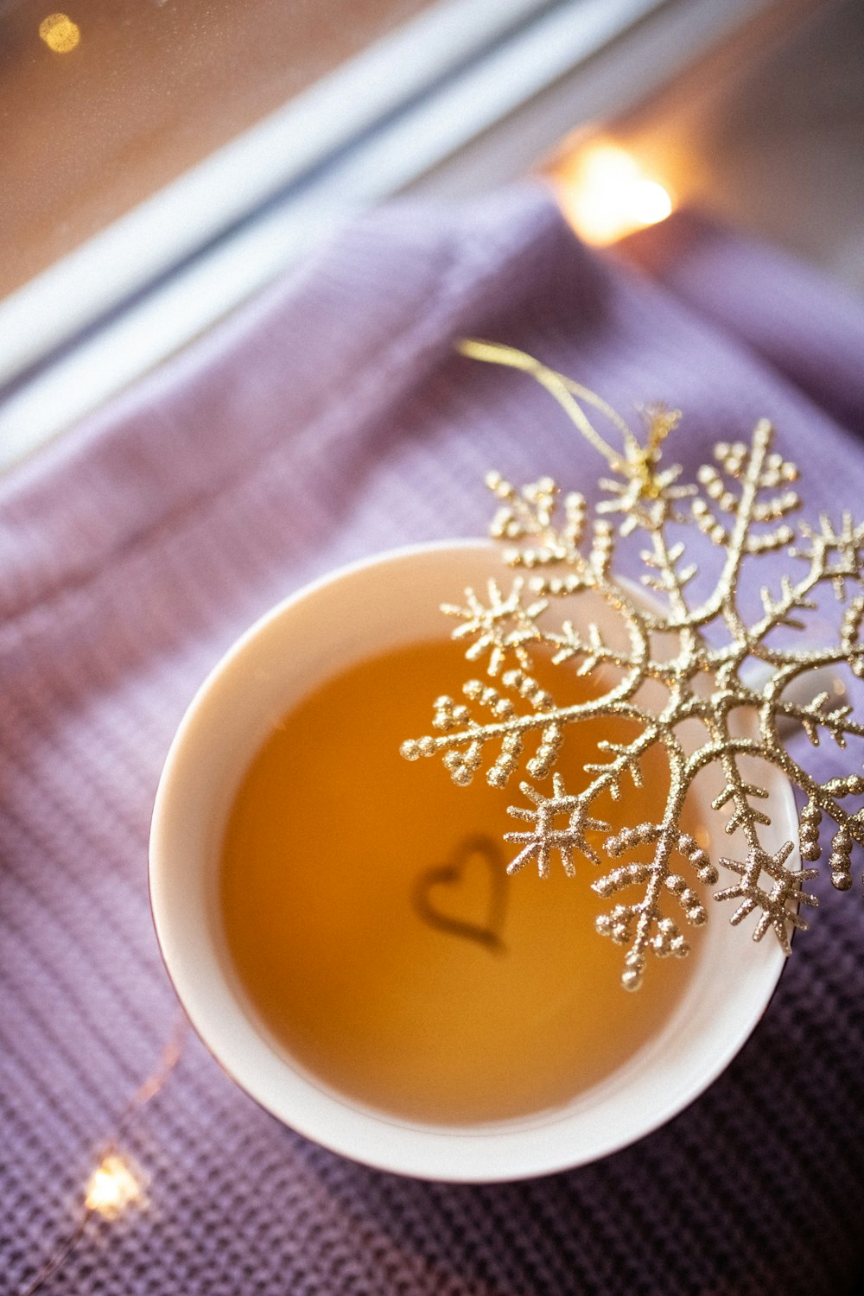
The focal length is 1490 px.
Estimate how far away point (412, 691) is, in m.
0.24
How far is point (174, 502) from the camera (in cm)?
28.3
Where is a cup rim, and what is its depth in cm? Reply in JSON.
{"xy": [350, 1114], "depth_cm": 21.8}
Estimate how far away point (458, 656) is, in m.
0.24
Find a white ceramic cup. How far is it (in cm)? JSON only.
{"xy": [207, 967], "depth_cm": 22.2}
